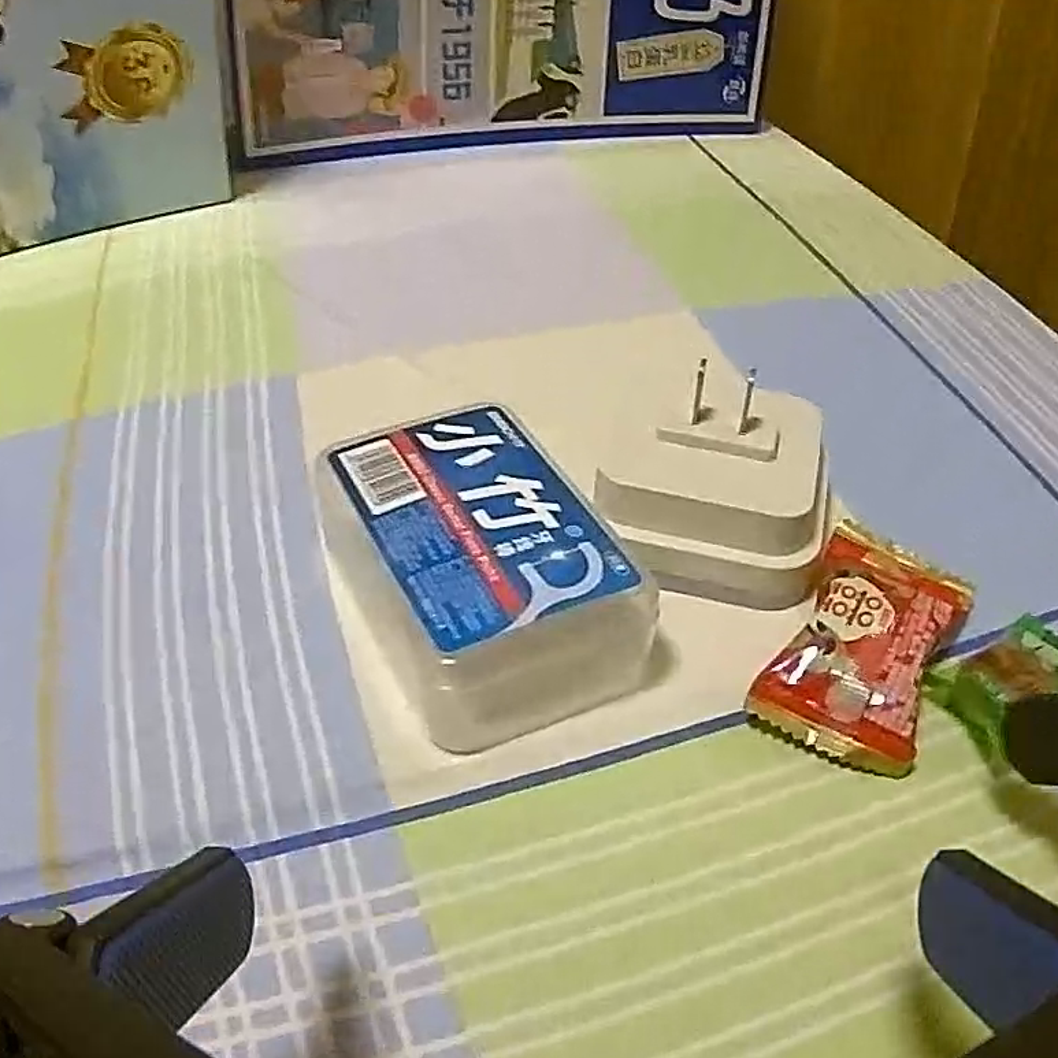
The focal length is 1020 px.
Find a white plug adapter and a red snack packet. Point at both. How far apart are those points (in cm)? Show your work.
White plug adapter: pixel (717, 492), depth ≈ 24.9 cm
Red snack packet: pixel (838, 689), depth ≈ 23.0 cm
Difference across the image ≈ 5.4 cm
Depth difference = 24.9 - 23.0 = 1.9 cm
Total distance = √(difference across the image² + depth difference²) = √(5.4² + 1.9²) = 5.7 cm
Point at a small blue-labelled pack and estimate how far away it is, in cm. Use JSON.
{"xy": [512, 615], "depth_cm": 21.2}
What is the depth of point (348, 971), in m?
0.186
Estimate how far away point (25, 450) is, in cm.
29.1
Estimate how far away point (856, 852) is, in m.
0.212
